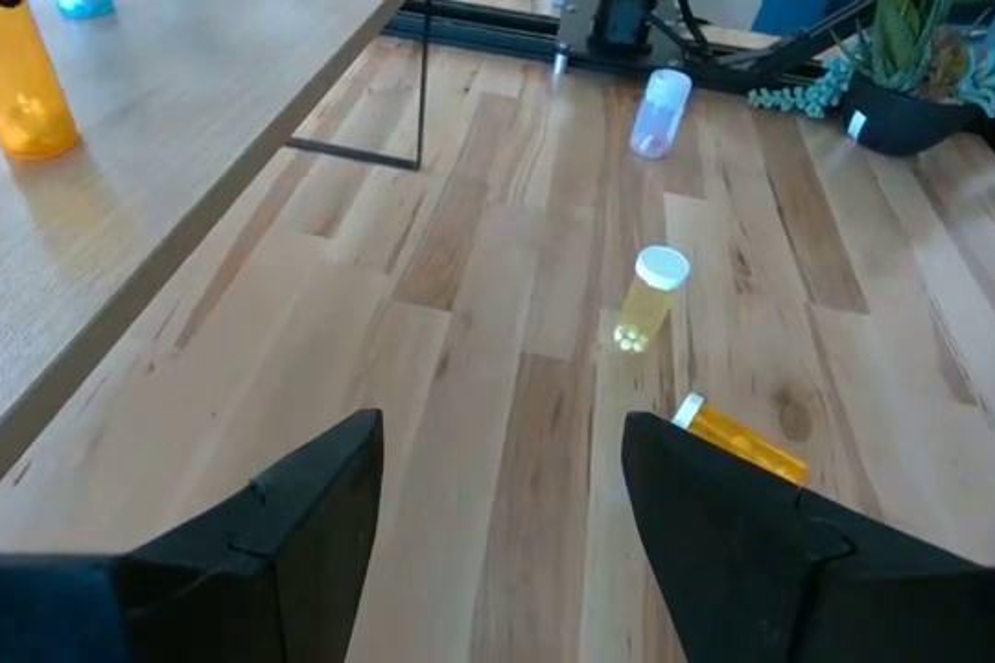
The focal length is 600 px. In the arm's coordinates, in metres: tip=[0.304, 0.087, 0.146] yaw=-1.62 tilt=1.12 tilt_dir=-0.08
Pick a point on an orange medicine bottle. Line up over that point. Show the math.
Orange medicine bottle: pixel (712, 422)
Spot straight below the gripper: below the image
Error right in the image ≈ 0.125 m
Error up in the image ≈ 0.114 m
Image right, in the arm's axes = (cos(yaw), sin(yaw)) = (cos(-1.62), sin(-1.62)) = (-0.049, -0.999)
Image up, in the arm's axes = (-sin(yaw), cos(yaw)) = (0.999, -0.049)
Move = error right · image right + error up · image up = 0.125 · (-0.049, -0.999) + 0.114 · (0.999, -0.049) = (0.108, -0.130) m
Target = tip + move = (0.304, 0.087) + (0.108, -0.130) = (0.412, -0.043) m
Distance to move = √(0.108² + (-0.130)²) = 0.169 m
Already lined up (within 0.02 m)? 0.169 ≥ 0.02, so no
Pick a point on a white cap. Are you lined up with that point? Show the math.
White cap: pixel (664, 266)
Spot straight below the gripper: below the image
Error right in the image ≈ 0.101 m
Error up in the image ≈ 0.179 m
Image right, in the arm's axes = (cos(yaw), sin(yaw)) = (cos(-1.62), sin(-1.62)) = (-0.049, -0.999)
Image up, in the arm's axes = (-sin(yaw), cos(yaw)) = (0.999, -0.049)
Move = error right · image right + error up · image up = 0.101 · (-0.049, -0.999) + 0.179 · (0.999, -0.049) = (0.174, -0.110) m
Target = tip + move = (0.304, 0.087) + (0.174, -0.110) = (0.478, -0.023) m
Distance to move = √(0.174² + (-0.110)²) = 0.206 m
Lined up (within 0.02 m)? 0.206 ≥ 0.02, so no
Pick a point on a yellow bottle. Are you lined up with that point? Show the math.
Yellow bottle: pixel (8, 107)
Spot straight below the gripper: below the image
Error right in the image ≈ -0.147 m
Error up in the image ≈ 0.109 m
Image right, in the arm's axes = (cos(yaw), sin(yaw)) = (cos(-1.62), sin(-1.62)) = (-0.049, -0.999)
Image up, in the arm's axes = (-sin(yaw), cos(yaw)) = (0.999, -0.049)
Move = error right · image right + error up · image up = -0.147 · (-0.049, -0.999) + 0.109 · (0.999, -0.049) = (0.116, 0.142) m
Target = tip + move = (0.304, 0.087) + (0.116, 0.142) = (0.420, 0.229) m
Distance to move = √(0.116² + 0.142²) = 0.183 m
Lined up (within 0.02 m)? 0.183 ≥ 0.02, so no
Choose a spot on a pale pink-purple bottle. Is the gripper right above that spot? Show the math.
Pale pink-purple bottle: pixel (667, 91)
Spot straight below the gripper: below the image
Error right in the image ≈ 0.158 m
Error up in the image ≈ 0.400 m
Image right, in the arm's axes = (cos(yaw), sin(yaw)) = (cos(-1.62), sin(-1.62)) = (-0.049, -0.999)
Image up, in the arm's axes = (-sin(yaw), cos(yaw)) = (0.999, -0.049)
Move = error right · image right + error up · image up = 0.158 · (-0.049, -0.999) + 0.400 · (0.999, -0.049) = (0.392, -0.177) m
Target = tip + move = (0.304, 0.087) + (0.392, -0.177) = (0.696, -0.090) m
Distance to move = √(0.392² + (-0.177)²) = 0.430 m
Lined up (within 0.02 m)? 0.430 ≥ 0.02, so no
